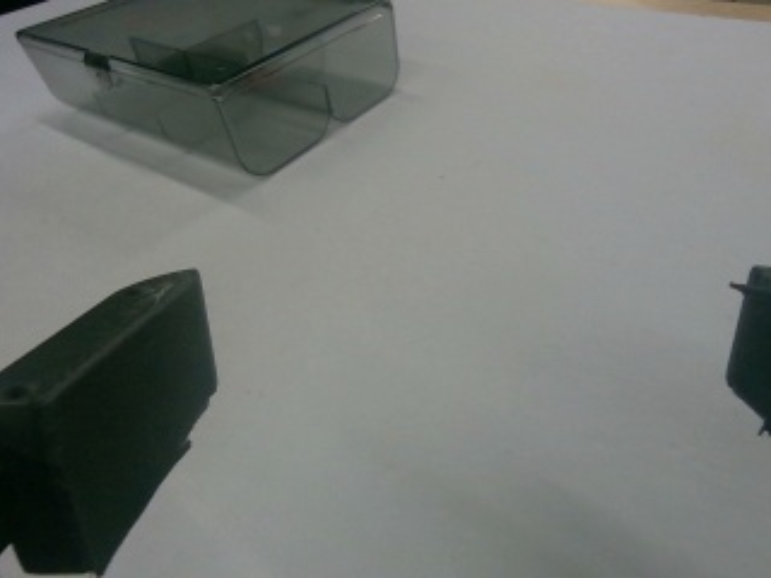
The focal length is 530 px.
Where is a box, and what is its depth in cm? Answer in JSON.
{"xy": [230, 75], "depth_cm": 22.1}
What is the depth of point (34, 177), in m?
0.28
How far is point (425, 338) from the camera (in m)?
0.17
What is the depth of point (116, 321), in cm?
7.0
